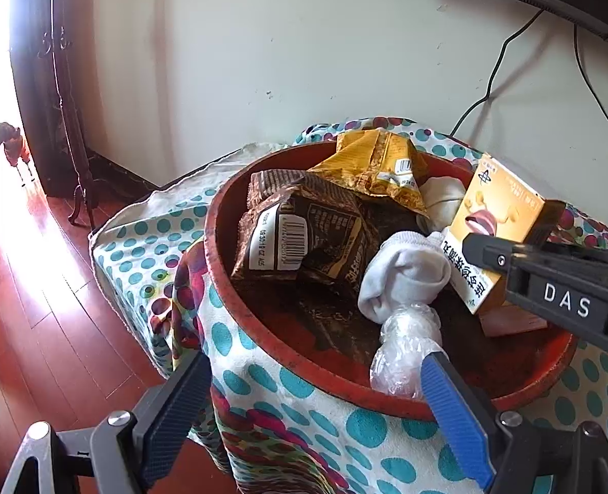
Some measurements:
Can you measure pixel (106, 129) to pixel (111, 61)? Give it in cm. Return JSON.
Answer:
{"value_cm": 44.0}
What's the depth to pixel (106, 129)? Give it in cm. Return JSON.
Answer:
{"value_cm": 139.7}
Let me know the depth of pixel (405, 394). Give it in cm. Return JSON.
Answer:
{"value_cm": 13.6}
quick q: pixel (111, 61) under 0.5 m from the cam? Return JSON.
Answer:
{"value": false}
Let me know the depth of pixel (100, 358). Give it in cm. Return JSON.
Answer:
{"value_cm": 75.1}
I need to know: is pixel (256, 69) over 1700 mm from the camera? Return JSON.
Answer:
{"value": false}
